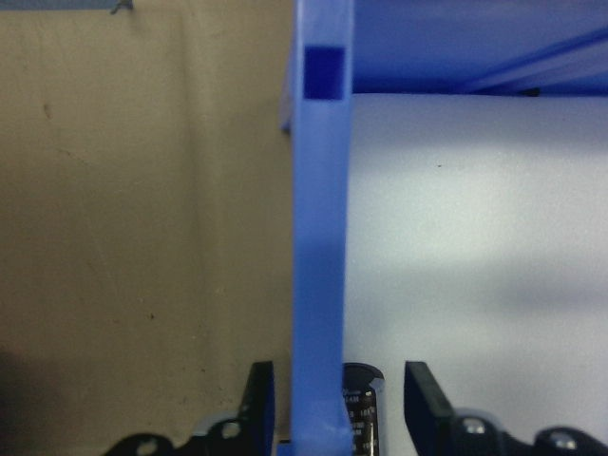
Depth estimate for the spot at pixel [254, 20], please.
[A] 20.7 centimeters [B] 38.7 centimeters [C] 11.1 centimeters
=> A
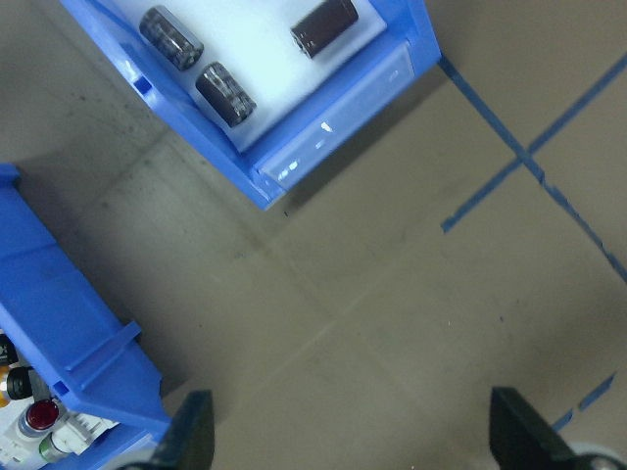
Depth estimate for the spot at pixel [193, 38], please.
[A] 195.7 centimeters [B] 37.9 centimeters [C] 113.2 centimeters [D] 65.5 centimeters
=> B
